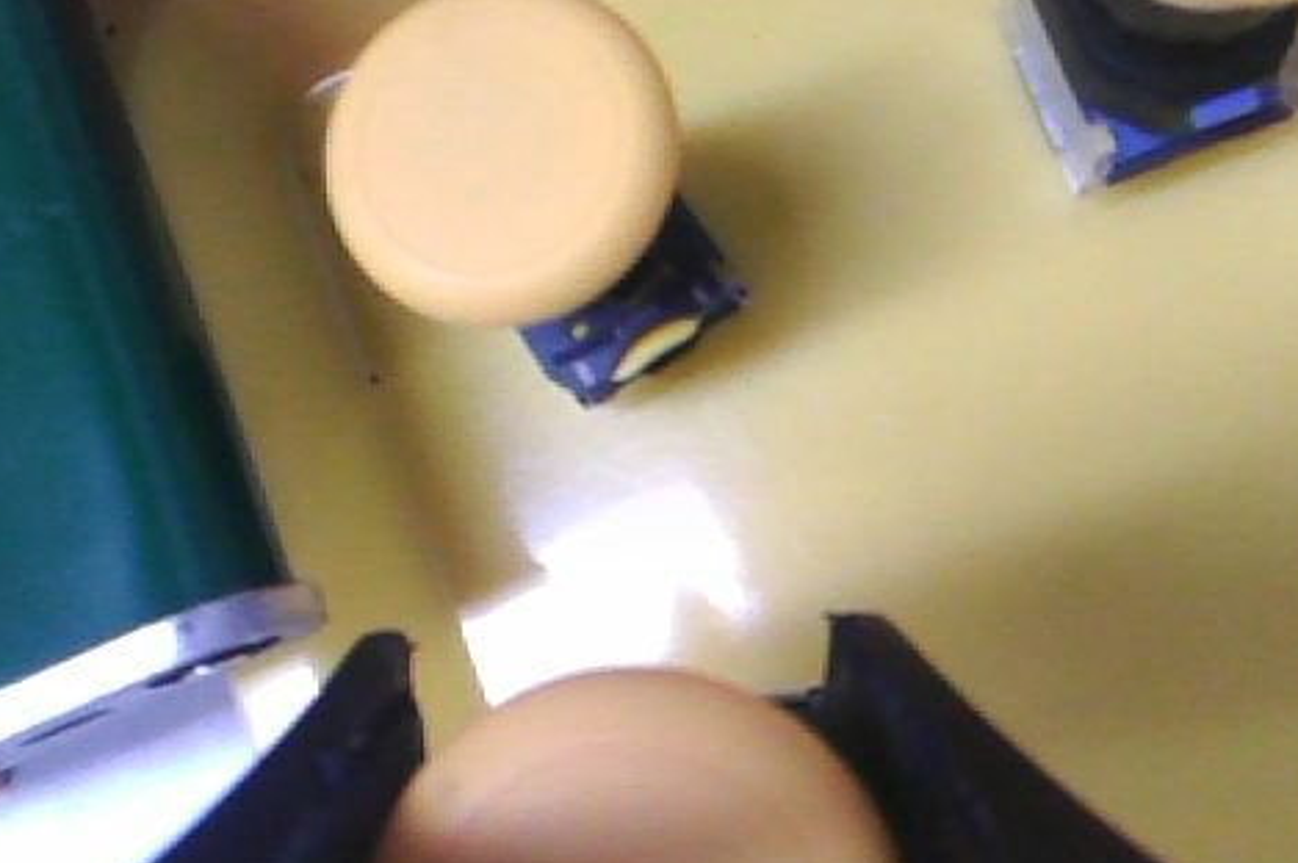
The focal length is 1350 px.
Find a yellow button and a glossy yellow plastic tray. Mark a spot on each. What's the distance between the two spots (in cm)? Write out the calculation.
Yellow button: pixel (499, 136), depth ≈ 14.8 cm
Glossy yellow plastic tray: pixel (1152, 446), depth ≈ 20.1 cm
Offset in the image plane ≈ 9.9 cm
Depth offset = 20.1 − 14.8 = 5.3 cm
Distance = √(offset in the image plane² + depth offset²) = √(9.9² + 5.3²) = 11.2 cm
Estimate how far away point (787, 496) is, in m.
0.21
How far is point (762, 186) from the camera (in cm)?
21.7
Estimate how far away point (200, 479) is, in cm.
15.9
